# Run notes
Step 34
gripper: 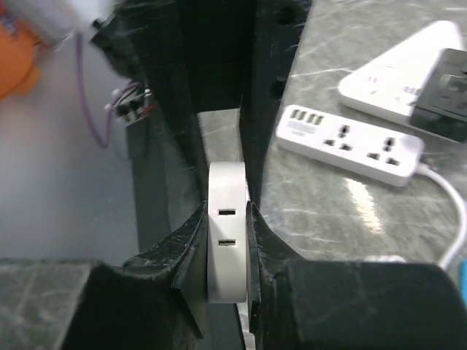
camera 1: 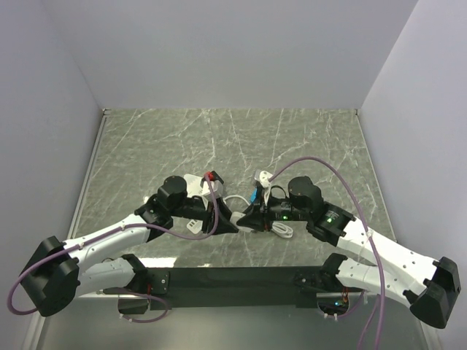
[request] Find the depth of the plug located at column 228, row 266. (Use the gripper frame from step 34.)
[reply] 11.9 cm
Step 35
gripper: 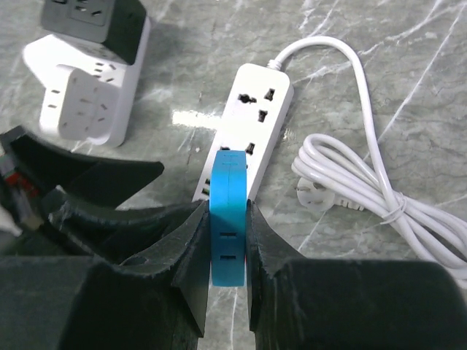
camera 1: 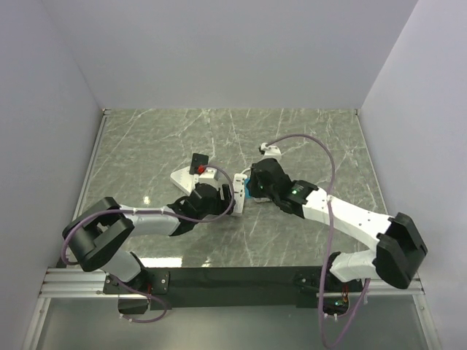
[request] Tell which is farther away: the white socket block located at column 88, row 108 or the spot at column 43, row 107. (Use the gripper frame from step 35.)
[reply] the white socket block located at column 88, row 108
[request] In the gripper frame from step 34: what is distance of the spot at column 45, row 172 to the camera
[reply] 50.4 cm
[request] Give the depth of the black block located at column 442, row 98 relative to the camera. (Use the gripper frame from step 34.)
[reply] 25.0 cm
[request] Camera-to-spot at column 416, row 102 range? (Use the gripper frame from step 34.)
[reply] 25.8 cm
